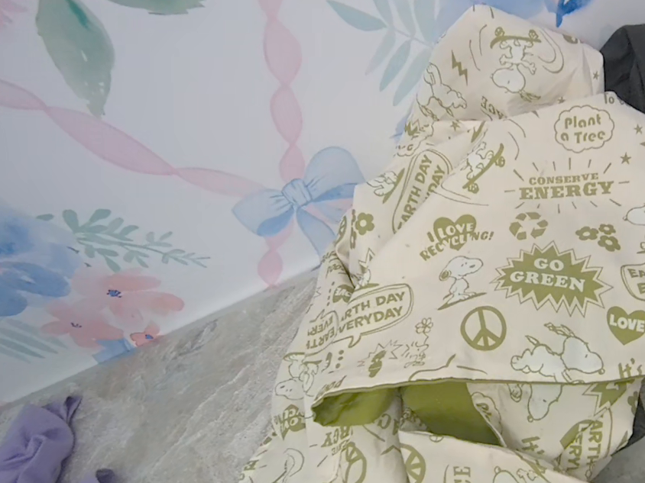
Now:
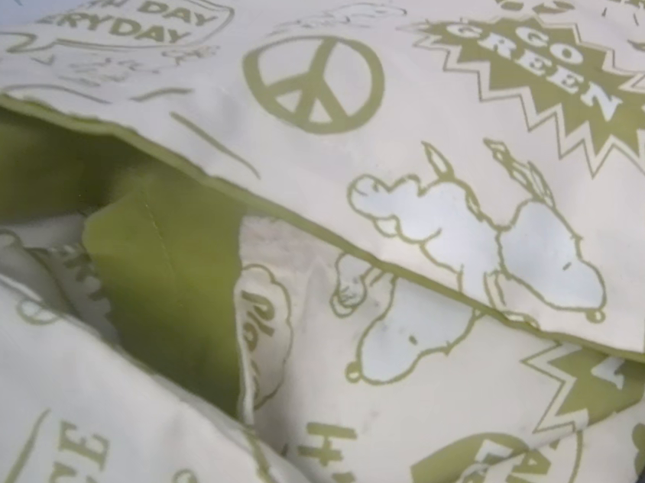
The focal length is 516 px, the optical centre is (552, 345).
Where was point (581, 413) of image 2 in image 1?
[607, 403]
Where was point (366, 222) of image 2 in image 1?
[519, 371]
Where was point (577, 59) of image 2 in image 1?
[561, 266]
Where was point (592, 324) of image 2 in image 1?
[601, 375]
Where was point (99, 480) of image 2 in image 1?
[469, 480]
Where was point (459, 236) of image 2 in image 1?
[549, 363]
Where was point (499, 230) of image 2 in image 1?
[560, 355]
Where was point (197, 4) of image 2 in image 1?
[393, 288]
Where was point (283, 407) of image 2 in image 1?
[510, 437]
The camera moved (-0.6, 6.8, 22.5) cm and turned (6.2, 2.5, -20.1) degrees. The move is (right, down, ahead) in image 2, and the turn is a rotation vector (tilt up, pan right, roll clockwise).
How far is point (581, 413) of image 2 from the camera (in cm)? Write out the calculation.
Same point in image 1: (607, 403)
Lens distortion: small
Corrected for the turn = (607, 403) rotated by (-6.2, -2.5, 20.1) degrees = (552, 471)
Parallax in y = 471 - 413 = 58 px
Pixels from centre = 471 - 345 = 126 px
Depth = (focal length × move down - pixels from centre × move ahead) / parallax = (516 × 6.8 - 126 × 22.5) / 58 = (3508.8 - 2835) / 58 = 673.8 / 58 = 11.6 cm
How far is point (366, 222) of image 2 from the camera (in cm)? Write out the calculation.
Same point in image 1: (519, 371)
Lens distortion: small, but non-square pixels can throw off triangulation
Depth ≈ 11.4 cm
